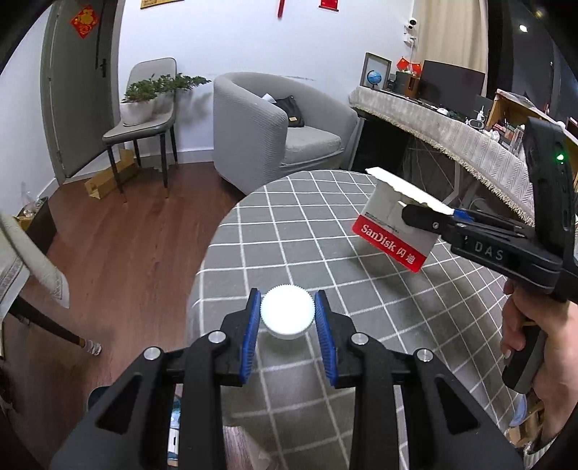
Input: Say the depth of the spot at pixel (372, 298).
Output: 19.8 centimetres
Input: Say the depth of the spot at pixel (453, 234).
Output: 11.7 centimetres
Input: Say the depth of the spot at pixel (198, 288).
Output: 18.4 centimetres
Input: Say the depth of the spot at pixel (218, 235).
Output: 23.4 centimetres
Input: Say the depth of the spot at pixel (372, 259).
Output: 23.9 centimetres
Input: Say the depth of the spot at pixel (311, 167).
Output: 106.9 centimetres
